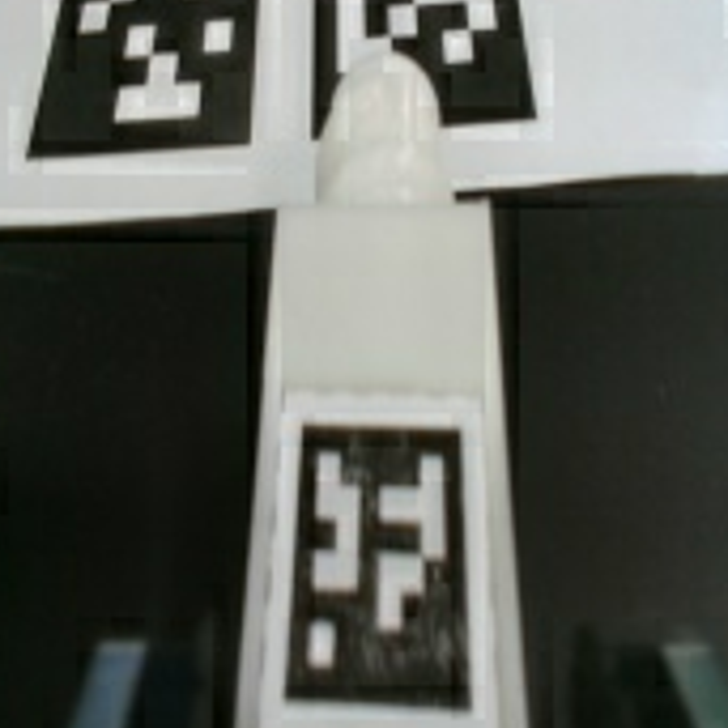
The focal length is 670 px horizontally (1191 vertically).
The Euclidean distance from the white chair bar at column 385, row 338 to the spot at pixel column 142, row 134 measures 0.081 m.
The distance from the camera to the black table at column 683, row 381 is 0.119 m.
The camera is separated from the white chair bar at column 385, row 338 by 0.088 m.
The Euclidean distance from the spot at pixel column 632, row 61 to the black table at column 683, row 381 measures 0.048 m.
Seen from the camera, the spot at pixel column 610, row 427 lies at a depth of 0.116 m.
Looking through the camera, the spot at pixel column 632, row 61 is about 0.147 m away.
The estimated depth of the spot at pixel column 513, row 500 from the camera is 0.112 m.
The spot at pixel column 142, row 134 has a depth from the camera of 0.145 m.
